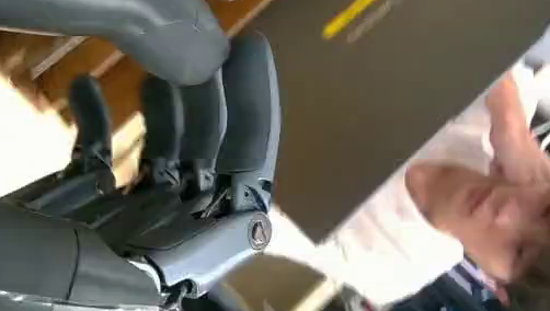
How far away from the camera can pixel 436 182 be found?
76.9 centimetres

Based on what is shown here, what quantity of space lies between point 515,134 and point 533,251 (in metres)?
0.151

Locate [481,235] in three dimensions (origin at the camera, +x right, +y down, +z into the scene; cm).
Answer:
(27.1, 10.6, 66.4)

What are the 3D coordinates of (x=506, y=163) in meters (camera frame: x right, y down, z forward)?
(0.304, 0.010, 0.660)

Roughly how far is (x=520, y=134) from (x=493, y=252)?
0.525ft

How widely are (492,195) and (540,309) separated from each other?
143 mm

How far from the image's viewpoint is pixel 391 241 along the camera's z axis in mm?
819

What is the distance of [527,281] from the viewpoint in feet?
2.028

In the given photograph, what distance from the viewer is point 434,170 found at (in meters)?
0.791

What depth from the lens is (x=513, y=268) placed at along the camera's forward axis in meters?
0.640

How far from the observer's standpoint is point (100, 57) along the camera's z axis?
9.67 inches

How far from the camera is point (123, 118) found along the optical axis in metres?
0.271

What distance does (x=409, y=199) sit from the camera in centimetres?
81.8

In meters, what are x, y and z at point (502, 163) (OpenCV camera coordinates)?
(0.301, 0.010, 0.666)

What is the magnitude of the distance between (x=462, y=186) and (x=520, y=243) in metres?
0.110

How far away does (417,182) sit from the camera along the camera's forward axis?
0.806 meters
